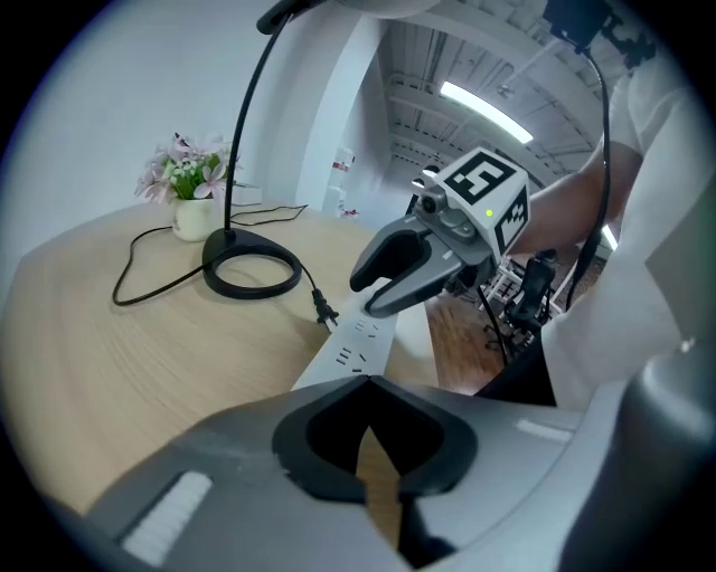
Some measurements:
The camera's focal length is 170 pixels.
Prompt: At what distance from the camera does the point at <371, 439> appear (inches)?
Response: 4.5 in.

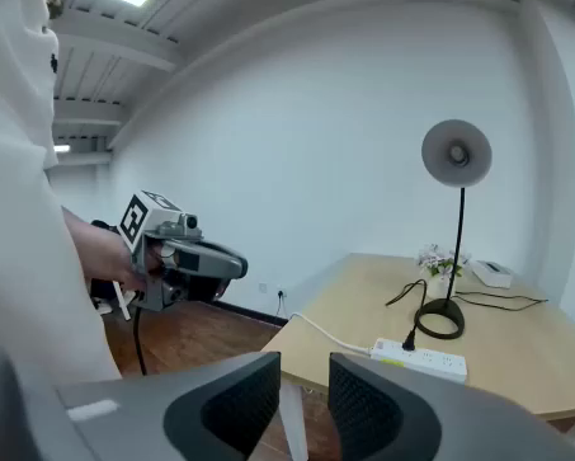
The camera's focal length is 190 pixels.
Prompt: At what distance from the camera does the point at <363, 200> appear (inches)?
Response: 42.9 in.

